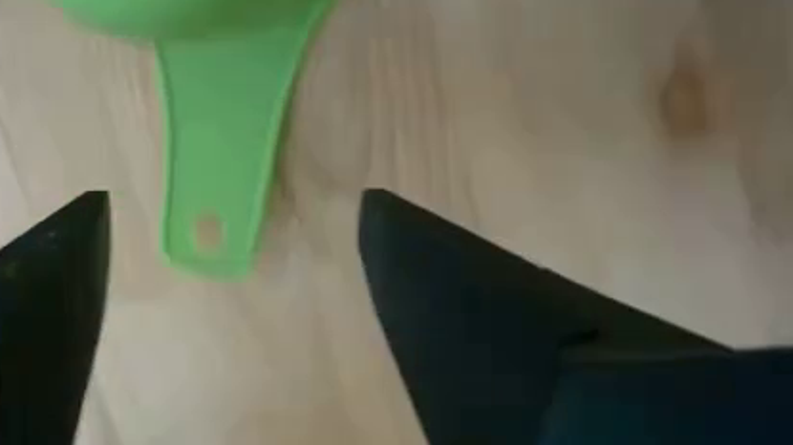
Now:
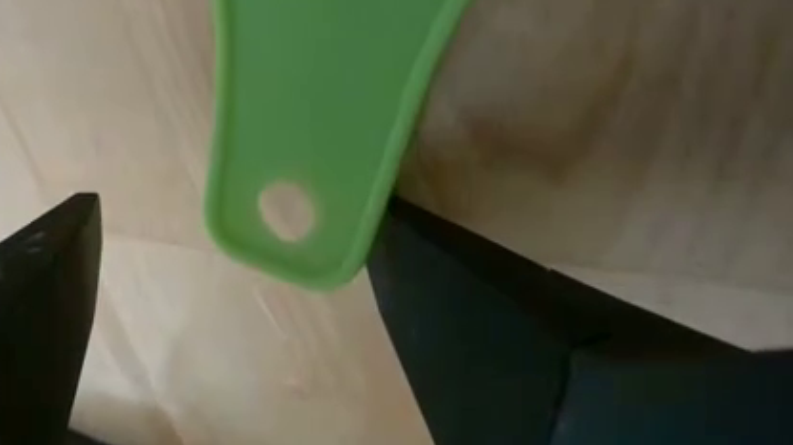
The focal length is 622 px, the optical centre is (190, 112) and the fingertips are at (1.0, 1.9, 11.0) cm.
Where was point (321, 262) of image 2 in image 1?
[230, 261]
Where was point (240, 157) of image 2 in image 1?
[180, 204]
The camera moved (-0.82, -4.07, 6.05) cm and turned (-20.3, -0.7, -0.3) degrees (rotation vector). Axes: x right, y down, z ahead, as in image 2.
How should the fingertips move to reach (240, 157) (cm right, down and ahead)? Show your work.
Match in image 1: (180, 204)
Lens distortion: small
Corrected for the turn = (180, 204) rotated by (20.3, 0.7, 0.3) degrees = (188, -19)
Disparity in y = -19 - 157 = -176 px
Pixels from centre = -19 - 112 = -131 px
Depth = (focal length × move down - pixels from centre × move ahead) / disparity = (622 × (-4.07) - (-131) × 6.05) / (-176) = (-2531.54 - (-792.55)) / (-176) = -1738.99 / (-176) = 9.9 cm
Right of the camera = (x - centre x) × depth / focal length = (240 - 190) × 9.9 / 622 = 0.8 cm
Down from the camera = (y - centre y) × depth / focal length = (157 - 112) × 9.9 / 622 = 0.7 cm
Offset = (right, down, depth) - fingertips = (0.8, 0.7, 9.9) - (1.0, 1.9, 11.0) = (-0.2, -1.2, -1.1) cm
Is that point where the fingertips would close? maybe
